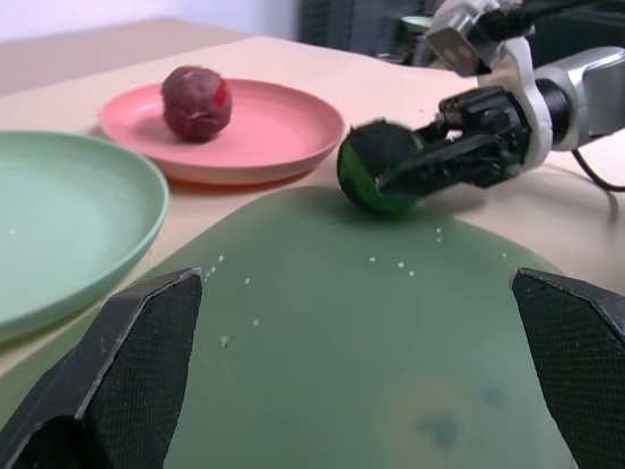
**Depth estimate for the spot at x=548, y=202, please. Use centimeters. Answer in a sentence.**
The distance from the camera to the spot at x=548, y=202 is 32.7 cm.

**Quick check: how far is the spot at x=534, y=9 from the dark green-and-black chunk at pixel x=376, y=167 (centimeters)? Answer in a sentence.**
The 3D distance between the spot at x=534, y=9 and the dark green-and-black chunk at pixel x=376, y=167 comes to 12.6 cm.

